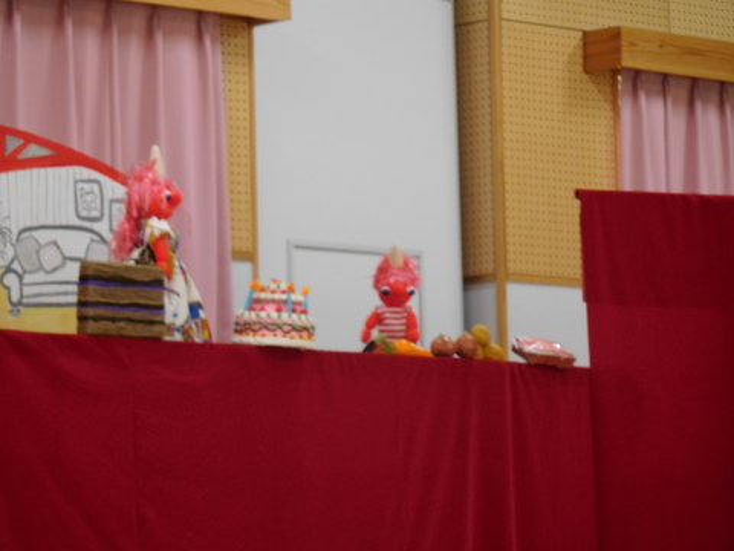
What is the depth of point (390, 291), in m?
9.34
